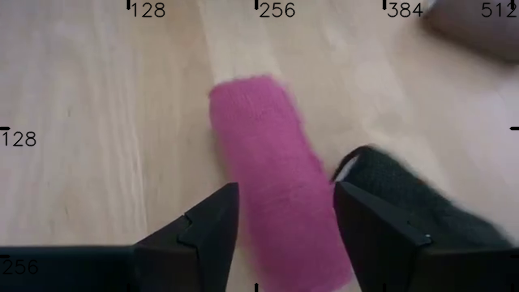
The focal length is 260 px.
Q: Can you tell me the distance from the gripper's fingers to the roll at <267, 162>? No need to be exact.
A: Approx. 0.02 m.
